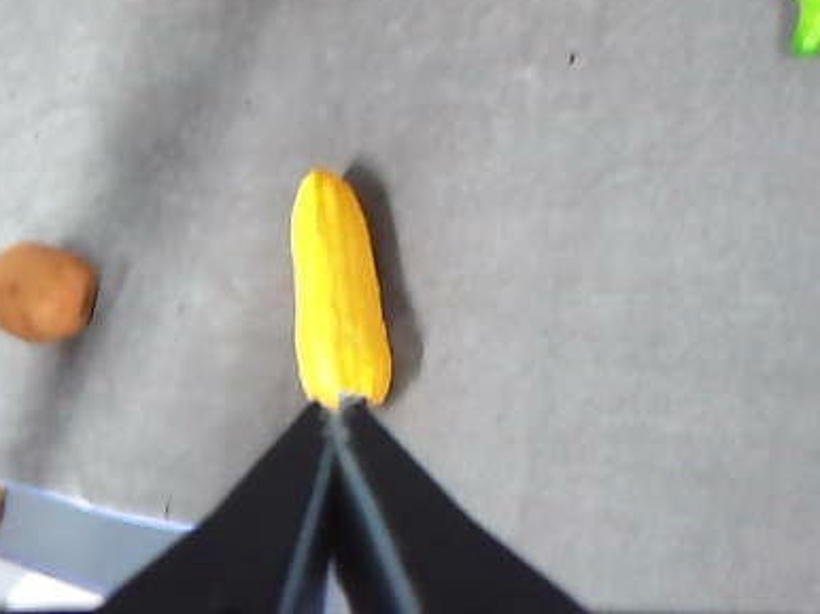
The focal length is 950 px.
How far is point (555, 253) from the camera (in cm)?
44.5
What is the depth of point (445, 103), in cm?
50.8
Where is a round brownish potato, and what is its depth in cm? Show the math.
Position in the image: (37, 292)
Endpoints: (38, 243), (38, 340)
Size in pixels = 340 − 243 = 97 px
True size ≈ 6.2 cm
Depth = focal length × true size ÷ size in pixels = 950 × 6.2 ÷ 97 = 60.7 cm
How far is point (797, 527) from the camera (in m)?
0.36
